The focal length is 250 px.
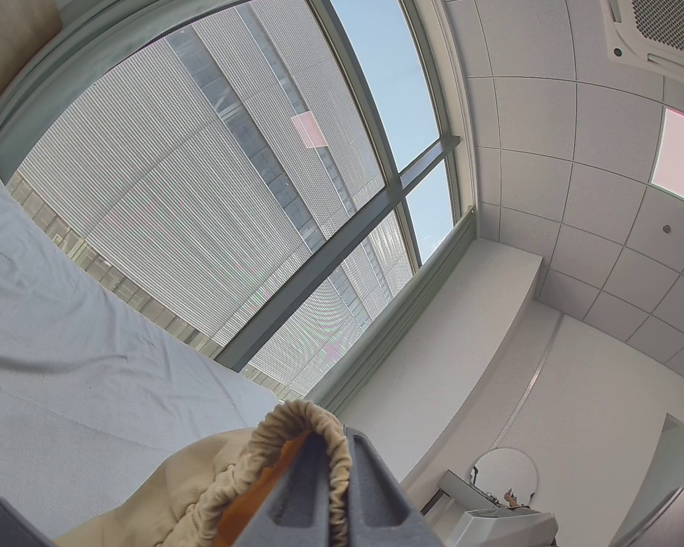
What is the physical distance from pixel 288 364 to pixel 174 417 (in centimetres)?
113.4

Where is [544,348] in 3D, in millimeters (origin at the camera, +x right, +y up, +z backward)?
(2291, -774, -2262)

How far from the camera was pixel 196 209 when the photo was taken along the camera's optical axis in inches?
40.08

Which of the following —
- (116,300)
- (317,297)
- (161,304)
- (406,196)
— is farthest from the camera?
(406,196)

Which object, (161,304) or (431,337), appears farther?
(431,337)

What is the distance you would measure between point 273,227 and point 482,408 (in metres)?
2.57

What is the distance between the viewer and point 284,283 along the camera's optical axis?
1.49 metres

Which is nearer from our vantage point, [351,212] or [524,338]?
[351,212]

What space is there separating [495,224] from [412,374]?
1.78m

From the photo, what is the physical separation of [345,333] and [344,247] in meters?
0.72

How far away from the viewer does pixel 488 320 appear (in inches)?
79.93

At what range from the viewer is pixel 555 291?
2297 millimetres

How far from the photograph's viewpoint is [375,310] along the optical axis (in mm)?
2089

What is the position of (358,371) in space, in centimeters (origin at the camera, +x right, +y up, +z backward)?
(13.9, -78.0, -189.6)

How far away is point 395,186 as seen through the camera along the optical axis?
70.81 inches

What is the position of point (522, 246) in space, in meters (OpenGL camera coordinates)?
(1.901, 0.327, -2.315)

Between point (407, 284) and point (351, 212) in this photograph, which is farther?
point (407, 284)

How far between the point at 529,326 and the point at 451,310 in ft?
4.05

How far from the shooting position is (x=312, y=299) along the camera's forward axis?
1.57 m

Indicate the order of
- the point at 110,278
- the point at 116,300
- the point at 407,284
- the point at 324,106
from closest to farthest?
the point at 116,300
the point at 110,278
the point at 324,106
the point at 407,284

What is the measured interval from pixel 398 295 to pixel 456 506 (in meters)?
2.05

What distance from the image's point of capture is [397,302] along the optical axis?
2.04 metres

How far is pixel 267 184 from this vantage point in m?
1.23
